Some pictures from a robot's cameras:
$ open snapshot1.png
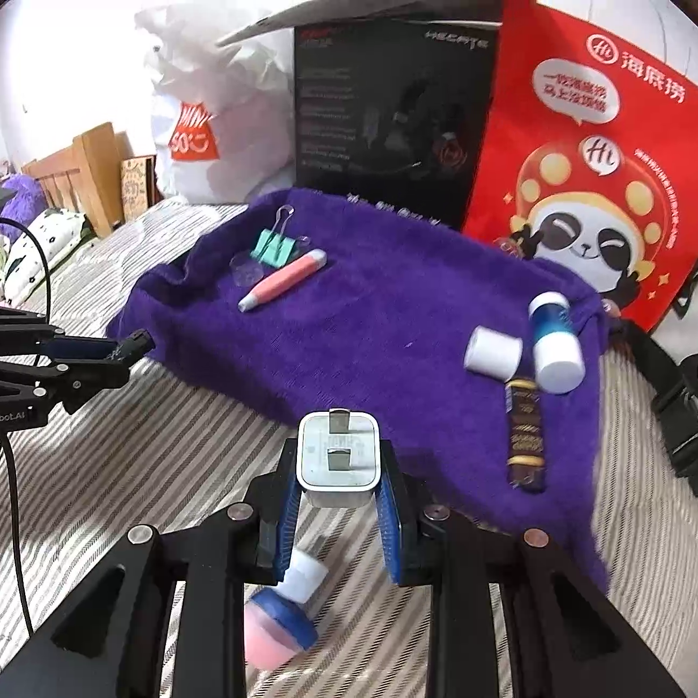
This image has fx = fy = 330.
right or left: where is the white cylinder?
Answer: right
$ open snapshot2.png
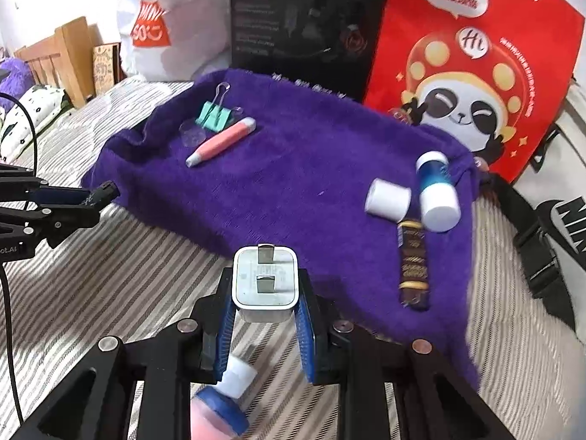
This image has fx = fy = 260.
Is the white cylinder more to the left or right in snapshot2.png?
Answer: right
